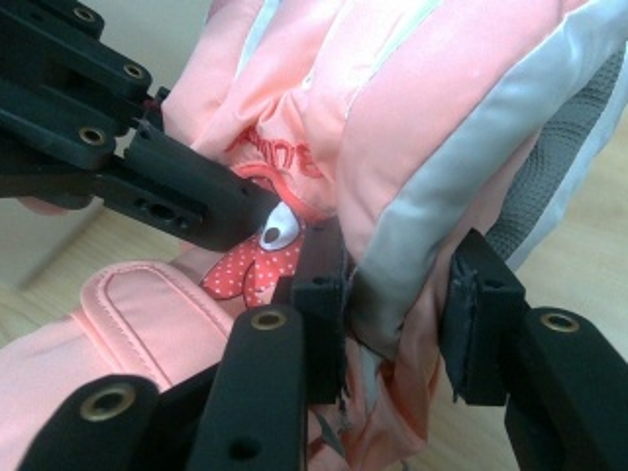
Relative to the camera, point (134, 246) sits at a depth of 26.9 cm.
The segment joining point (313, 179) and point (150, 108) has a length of 5.3 cm.
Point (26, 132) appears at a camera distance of 8.6 cm.
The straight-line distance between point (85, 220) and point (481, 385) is 27.3 cm.
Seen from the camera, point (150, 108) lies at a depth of 11.7 cm.
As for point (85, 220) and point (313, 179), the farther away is point (85, 220).
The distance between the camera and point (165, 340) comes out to 7.8 cm.
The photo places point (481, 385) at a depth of 7.7 cm.
